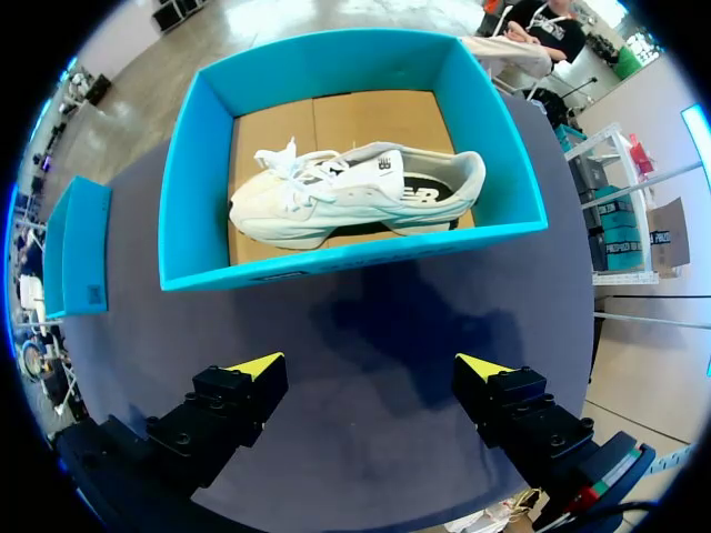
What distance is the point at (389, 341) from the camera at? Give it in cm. Roughly 30.1 cm.
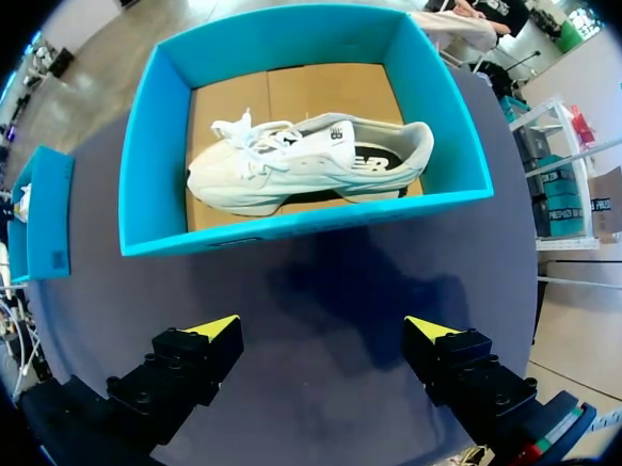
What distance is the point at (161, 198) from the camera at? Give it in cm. Roughly 23.8 cm.
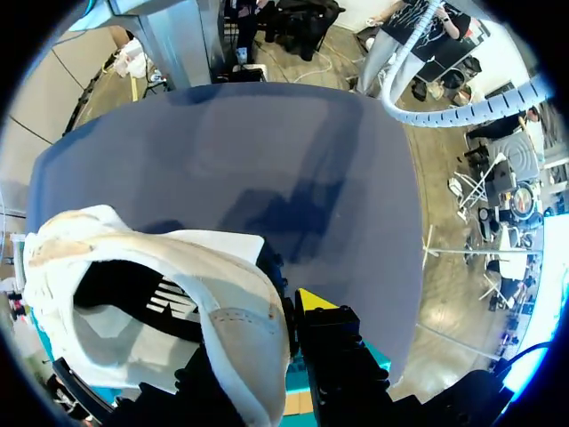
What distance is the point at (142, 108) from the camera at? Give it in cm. Roughly 34.0 cm.
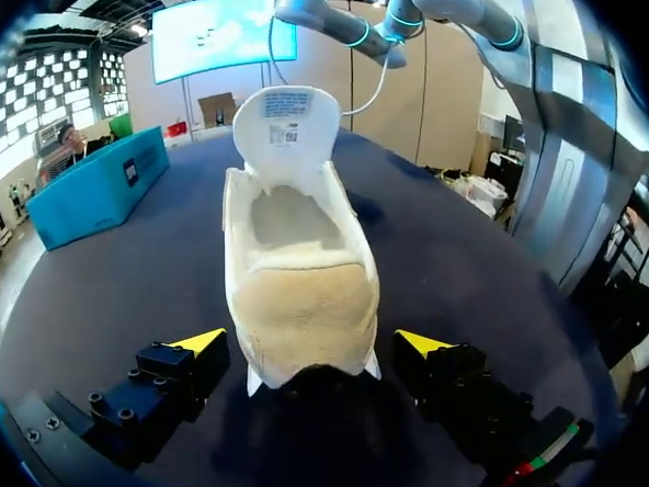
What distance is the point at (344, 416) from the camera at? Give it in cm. Roughly 12.4 cm.
